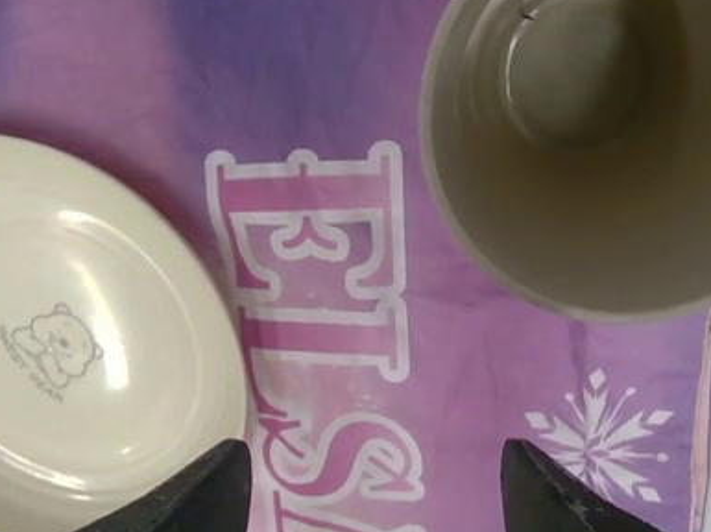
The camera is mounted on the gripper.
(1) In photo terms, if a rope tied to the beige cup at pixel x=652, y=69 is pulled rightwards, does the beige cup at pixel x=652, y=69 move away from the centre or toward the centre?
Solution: away from the centre
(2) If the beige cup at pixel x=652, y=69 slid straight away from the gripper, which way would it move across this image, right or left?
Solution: right
